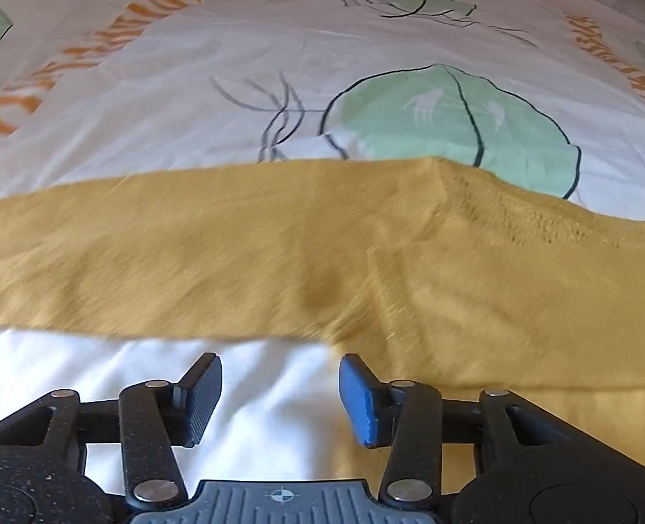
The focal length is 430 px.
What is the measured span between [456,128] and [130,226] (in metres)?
0.278

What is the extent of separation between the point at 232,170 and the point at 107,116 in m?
0.138

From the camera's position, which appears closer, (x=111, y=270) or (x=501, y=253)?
(x=111, y=270)

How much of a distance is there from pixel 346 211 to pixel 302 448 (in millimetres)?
140

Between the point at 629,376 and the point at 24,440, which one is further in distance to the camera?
the point at 629,376

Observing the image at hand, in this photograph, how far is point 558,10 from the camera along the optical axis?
78.7 cm

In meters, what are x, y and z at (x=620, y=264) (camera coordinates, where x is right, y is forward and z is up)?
(0.203, 0.239, -0.001)

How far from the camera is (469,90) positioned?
41.2 cm

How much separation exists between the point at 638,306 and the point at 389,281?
167mm

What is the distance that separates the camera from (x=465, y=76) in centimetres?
43.8

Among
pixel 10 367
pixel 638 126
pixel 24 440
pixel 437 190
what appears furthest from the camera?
pixel 638 126

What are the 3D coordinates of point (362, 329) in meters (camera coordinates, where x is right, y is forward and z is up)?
(0.018, 0.192, -0.030)

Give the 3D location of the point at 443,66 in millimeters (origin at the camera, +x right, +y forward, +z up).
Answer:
(146, 452, 228)

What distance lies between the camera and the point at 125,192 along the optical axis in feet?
0.799

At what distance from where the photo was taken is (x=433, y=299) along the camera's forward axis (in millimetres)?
209

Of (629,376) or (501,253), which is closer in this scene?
(629,376)

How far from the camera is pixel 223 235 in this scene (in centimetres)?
22.2

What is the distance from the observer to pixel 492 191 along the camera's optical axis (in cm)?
28.2

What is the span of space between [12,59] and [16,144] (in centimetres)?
25.1

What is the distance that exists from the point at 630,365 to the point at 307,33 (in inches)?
19.63

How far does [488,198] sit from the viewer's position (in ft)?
0.905

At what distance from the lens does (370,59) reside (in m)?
0.443

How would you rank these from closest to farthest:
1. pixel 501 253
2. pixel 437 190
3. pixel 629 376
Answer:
pixel 629 376
pixel 501 253
pixel 437 190
